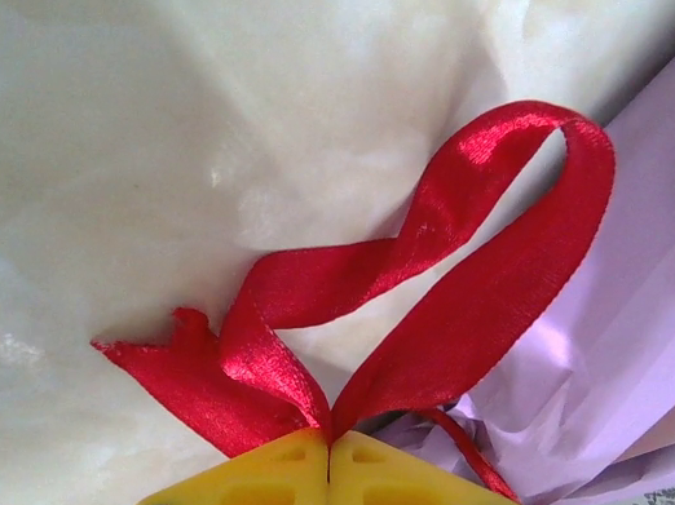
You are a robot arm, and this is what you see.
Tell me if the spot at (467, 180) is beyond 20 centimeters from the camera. no
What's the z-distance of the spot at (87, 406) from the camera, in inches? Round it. 4 inches
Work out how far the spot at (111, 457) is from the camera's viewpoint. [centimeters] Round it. 11 centimeters
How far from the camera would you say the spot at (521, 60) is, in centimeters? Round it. 10 centimeters
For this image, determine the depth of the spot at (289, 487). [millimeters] 70 millimeters
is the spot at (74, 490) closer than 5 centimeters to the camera no
